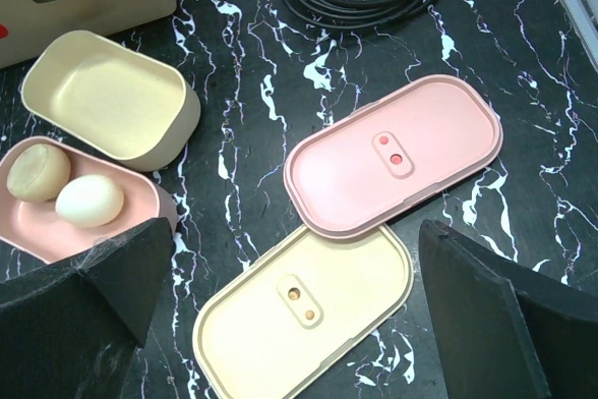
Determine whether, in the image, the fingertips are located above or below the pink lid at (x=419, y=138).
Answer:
Below
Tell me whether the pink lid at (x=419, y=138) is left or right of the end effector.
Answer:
Right
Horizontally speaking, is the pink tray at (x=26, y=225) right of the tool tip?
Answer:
No
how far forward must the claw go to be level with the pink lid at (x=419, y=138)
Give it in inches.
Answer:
Around 7.4 inches
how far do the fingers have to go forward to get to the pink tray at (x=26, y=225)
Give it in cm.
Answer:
Around 16.5 centimetres
